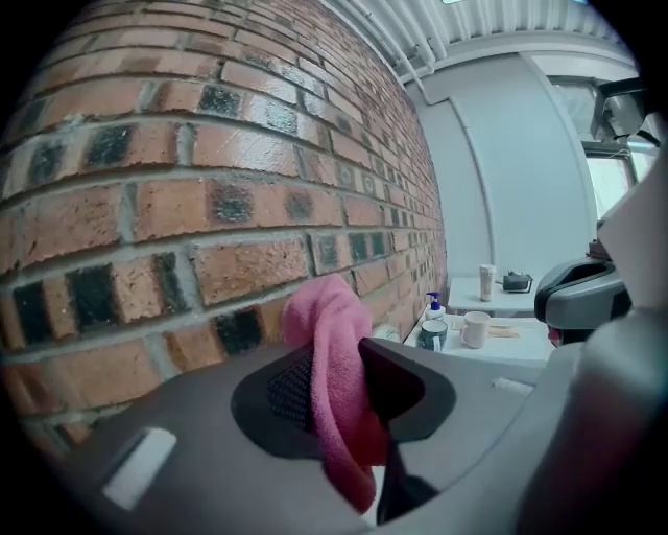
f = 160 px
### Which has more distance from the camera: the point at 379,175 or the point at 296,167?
The point at 379,175

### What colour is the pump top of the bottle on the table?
Dark blue

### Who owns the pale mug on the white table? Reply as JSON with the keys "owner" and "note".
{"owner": null, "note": "The photo can't show who owns the mug."}

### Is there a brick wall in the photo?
Yes, a brick wall fills the left side of the photo.

